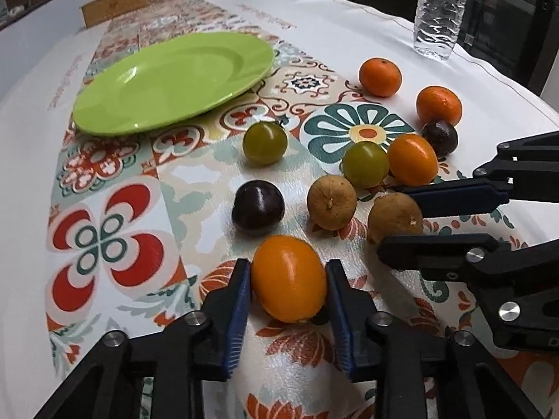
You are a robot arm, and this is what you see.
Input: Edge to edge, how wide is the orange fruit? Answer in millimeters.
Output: 30
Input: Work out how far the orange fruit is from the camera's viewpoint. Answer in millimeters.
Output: 101
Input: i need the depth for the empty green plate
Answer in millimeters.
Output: 251
